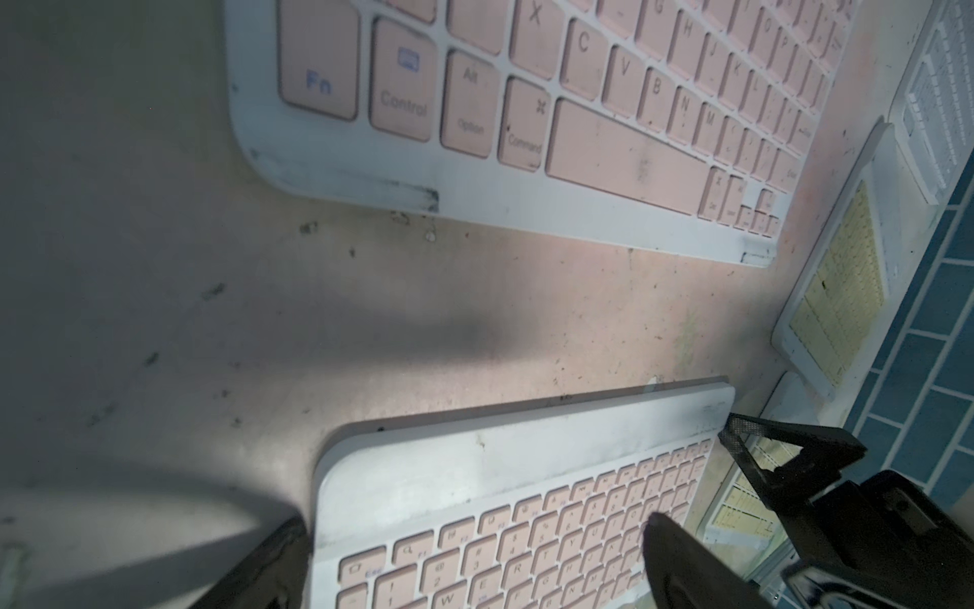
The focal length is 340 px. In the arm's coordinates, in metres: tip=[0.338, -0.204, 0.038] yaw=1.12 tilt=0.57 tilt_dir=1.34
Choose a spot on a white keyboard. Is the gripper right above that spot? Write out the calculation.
White keyboard: pixel (610, 121)
Spot straight below the gripper: (442, 468)
Offset right in the picture ≈ 0.058 m
Offset up in the picture ≈ 0.099 m
Picture right, in the arm's axes = (cos(yaw), sin(yaw)) = (cos(1.12), sin(1.12)) = (0.436, 0.900)
Picture up, in the arm's axes = (-sin(yaw), cos(yaw)) = (-0.900, 0.436)
Move = offset right × picture right + offset up × picture up = 0.058 × (0.436, 0.900) + 0.099 × (-0.900, 0.436) = (-0.064, 0.095) m
Goal = tip + move = (0.338, -0.204) + (-0.064, 0.095) = (0.274, -0.109) m
Length of the move = √((-0.064)² + 0.095²) = 0.115 m
Lined up (within 0.02 m)? 0.115 ≥ 0.02, so no
